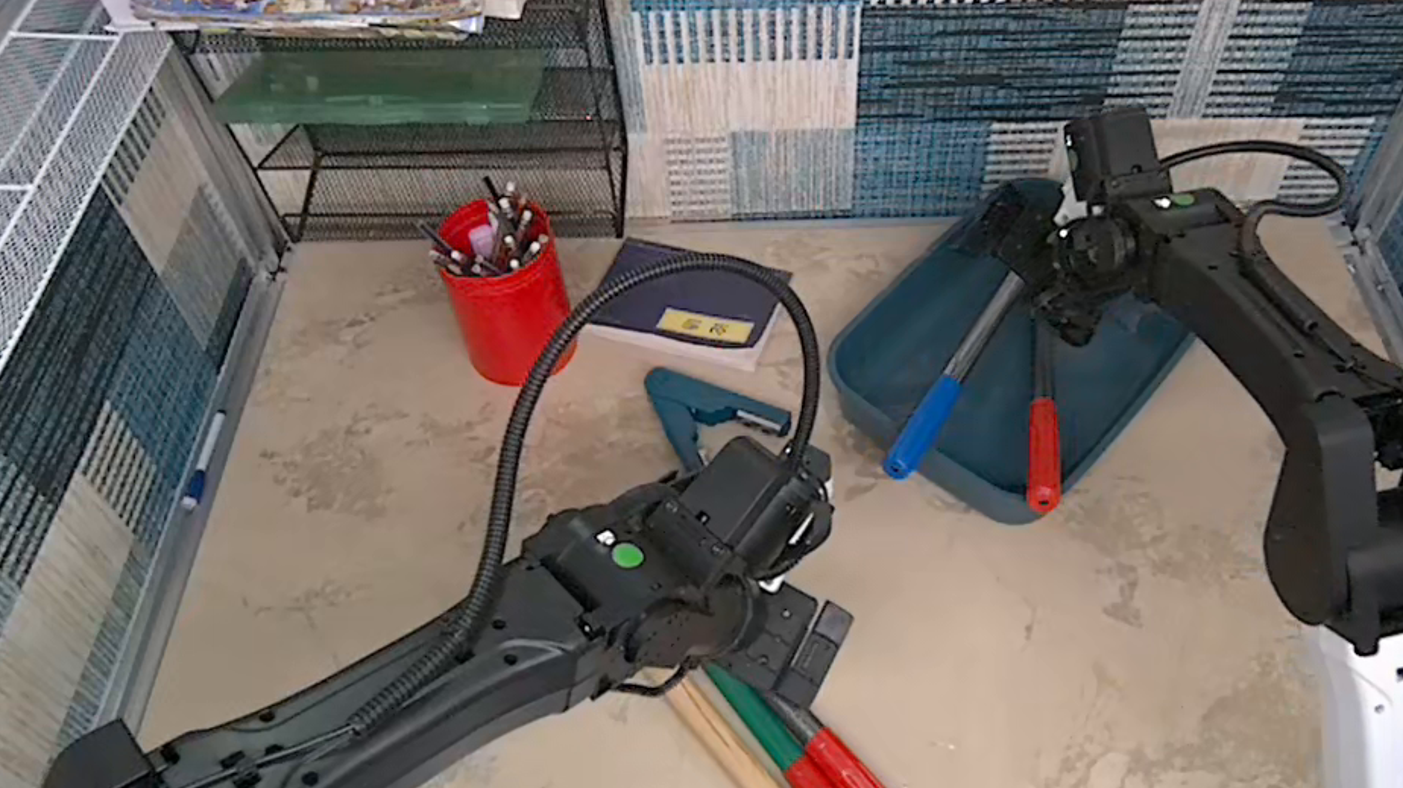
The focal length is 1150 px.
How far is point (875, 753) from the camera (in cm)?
88.0
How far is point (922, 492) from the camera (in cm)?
103.0
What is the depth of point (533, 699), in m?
0.518
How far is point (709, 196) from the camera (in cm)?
124.5
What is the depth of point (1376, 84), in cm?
114.8
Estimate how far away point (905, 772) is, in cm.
86.4
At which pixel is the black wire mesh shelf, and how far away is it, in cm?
(571, 148), 118.2 cm
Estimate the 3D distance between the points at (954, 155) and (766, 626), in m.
0.655
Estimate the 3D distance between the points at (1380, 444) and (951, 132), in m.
0.646
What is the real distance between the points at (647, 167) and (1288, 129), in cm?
66.7
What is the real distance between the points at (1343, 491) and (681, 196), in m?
0.795
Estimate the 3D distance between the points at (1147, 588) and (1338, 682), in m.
0.342
